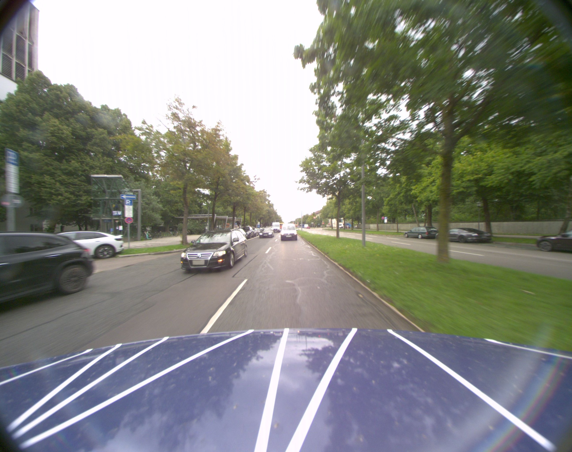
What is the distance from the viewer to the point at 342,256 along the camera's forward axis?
915 cm

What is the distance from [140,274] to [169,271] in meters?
1.01

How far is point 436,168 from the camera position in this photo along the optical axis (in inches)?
933

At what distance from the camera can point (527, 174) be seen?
1400 cm

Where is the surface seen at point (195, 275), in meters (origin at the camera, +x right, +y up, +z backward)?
(-3.23, -1.67, -7.09)

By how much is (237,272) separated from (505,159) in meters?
23.0

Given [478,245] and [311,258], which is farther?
[478,245]

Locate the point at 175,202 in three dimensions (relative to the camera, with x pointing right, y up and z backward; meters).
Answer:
(-22.29, 5.25, -40.30)

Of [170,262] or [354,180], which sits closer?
[170,262]

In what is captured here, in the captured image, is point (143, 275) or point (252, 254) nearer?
point (143, 275)

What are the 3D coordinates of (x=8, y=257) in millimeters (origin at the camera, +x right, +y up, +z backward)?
(-5684, -601, -4097)

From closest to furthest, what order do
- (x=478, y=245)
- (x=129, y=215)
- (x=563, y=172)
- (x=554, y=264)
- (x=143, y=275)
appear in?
1. (x=143, y=275)
2. (x=554, y=264)
3. (x=563, y=172)
4. (x=478, y=245)
5. (x=129, y=215)

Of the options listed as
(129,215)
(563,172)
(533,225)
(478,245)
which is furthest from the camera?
(533,225)

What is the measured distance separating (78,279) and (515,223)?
138 feet

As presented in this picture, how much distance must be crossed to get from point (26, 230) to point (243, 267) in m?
39.1

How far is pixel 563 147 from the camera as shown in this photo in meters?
12.0

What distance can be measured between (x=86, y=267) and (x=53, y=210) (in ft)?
90.0

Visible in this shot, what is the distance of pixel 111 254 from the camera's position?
1161 centimetres

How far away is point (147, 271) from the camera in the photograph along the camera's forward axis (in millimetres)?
8167

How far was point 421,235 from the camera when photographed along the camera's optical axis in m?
24.0

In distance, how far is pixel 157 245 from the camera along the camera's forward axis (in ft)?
61.1

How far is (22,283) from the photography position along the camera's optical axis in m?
4.15

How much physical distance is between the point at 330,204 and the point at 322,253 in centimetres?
6449
